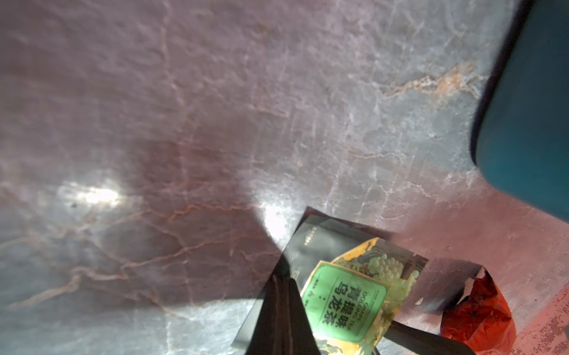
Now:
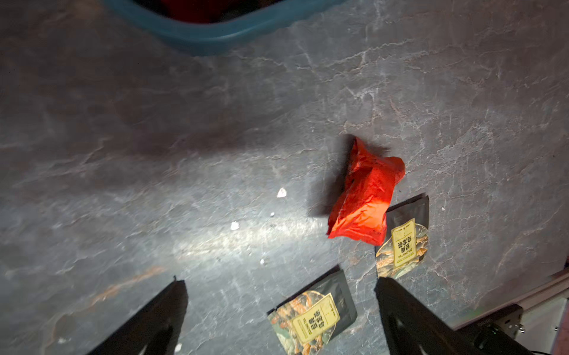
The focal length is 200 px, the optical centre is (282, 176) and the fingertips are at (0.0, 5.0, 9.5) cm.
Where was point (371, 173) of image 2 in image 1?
[508, 324]
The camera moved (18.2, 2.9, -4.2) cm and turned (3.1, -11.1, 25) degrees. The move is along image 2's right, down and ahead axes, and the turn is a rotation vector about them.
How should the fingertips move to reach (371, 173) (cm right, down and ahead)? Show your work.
Same point in image 1: (508, 324)
Lens distortion: small
Without the rotation = (508, 324) rotated by (-3.1, 11.1, -25) degrees = (705, 232)
Parallax in x = 705 - 371 = 334 px
Pixels from centre = 705 - 282 = 423 px
Depth = (focal length · move right - pixels from centre · move ahead) / parallax = (200 · 18.2 - 423 · (-4.2)) / 334 = (3640 - (-1776.6)) / 334 = 5416.6 / 334 = 16.2 cm
Right of the camera = (x - centre x) · depth / focal length = (371 - 282) · 16.2 / 200 = 7.2 cm
Down from the camera = (y - centre y) · depth / focal length = (173 - 176) · 16.2 / 200 = -0.2 cm
Offset = (right, down, depth) - fingertips = (7.2, -0.2, 16.2) - (0.0, 5.0, 9.5) = (7.2, -5.2, 6.7) cm
Between the fingers? no
